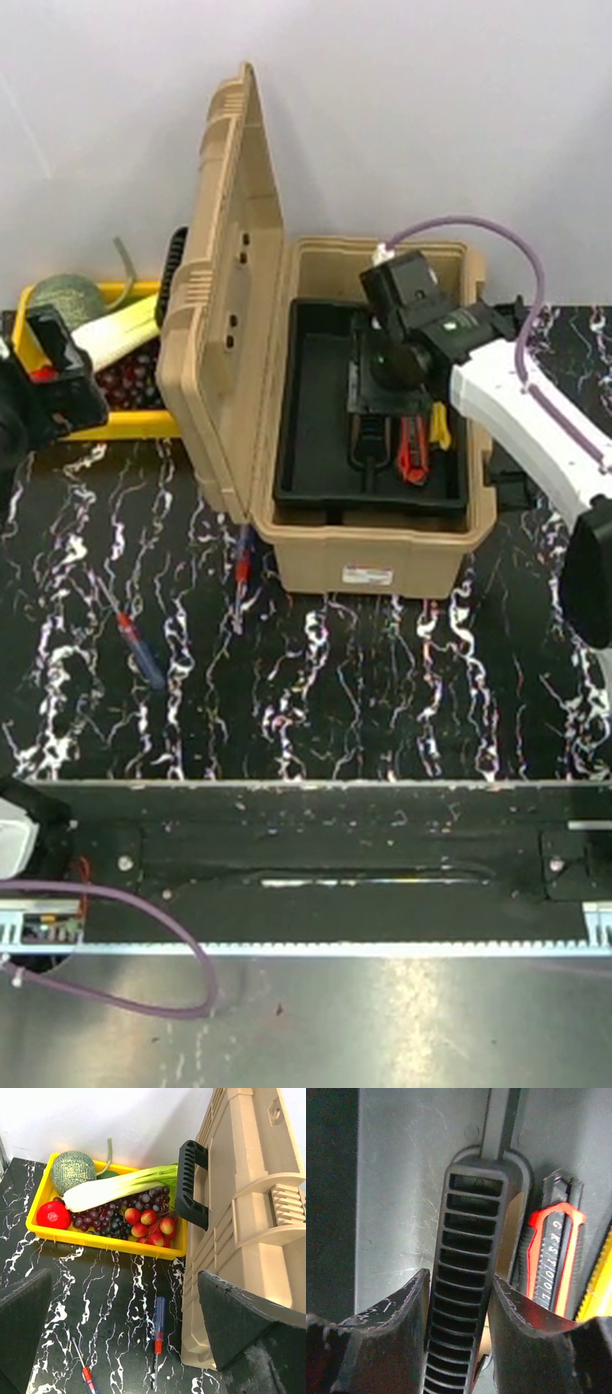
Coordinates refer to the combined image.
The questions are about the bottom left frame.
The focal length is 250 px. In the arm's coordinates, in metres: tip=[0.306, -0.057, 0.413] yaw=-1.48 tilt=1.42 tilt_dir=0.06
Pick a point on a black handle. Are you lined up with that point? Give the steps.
Black handle: at (191, 1183)
Where the gripper would land if lowered vertically: (88, 1358)
Offset right in the image ≈ 0.104 m
Offset up in the image ≈ 0.178 m
Image right, in the arm's axes = (cos(yaw), sin(yaw)) = (cos(-1.48), sin(-1.48)) = (0.091, -0.996)
Image up, in the arm's axes = (-sin(yaw), cos(yaw)) = (0.996, 0.091)
Move = offset right × image right + offset up × image up = 0.104 × (0.091, -0.996) + 0.178 × (0.996, 0.091) = (0.187, -0.087) m
New position = tip + move = (0.306, -0.057) + (0.187, -0.087) = (0.493, -0.144) m
Length of the move = √(0.187² + (-0.087)²) = 0.206 m
Lined up (within 0.02 m)? 0.206 ≥ 0.02, so no
